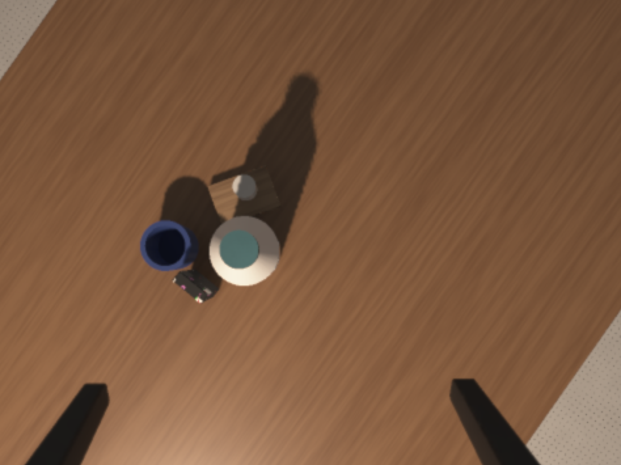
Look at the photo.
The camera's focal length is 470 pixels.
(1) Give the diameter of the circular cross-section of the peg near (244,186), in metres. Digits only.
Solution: 0.023
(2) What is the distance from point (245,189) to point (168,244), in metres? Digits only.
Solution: 0.107
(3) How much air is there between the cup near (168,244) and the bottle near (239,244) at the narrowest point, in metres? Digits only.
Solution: 0.028
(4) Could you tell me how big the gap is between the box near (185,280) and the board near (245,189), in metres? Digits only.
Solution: 0.054
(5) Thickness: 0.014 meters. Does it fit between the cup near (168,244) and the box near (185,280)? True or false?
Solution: false
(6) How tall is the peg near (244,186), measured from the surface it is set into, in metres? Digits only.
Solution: 0.024
